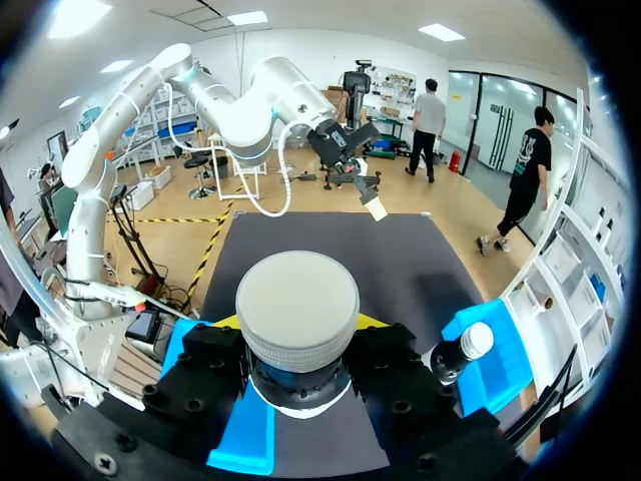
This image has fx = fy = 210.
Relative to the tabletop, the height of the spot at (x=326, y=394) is 25 cm.
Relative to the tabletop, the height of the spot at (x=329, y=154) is 26 cm.
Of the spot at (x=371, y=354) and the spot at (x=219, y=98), the spot at (x=219, y=98) is higher.
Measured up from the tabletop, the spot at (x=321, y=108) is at 34 cm.
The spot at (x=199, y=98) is 37 cm above the tabletop.
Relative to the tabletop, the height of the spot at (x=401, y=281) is 0 cm.
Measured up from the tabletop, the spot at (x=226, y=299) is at 0 cm.
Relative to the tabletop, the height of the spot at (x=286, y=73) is 40 cm.
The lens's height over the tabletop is 37 cm.
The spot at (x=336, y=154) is 27 cm above the tabletop.
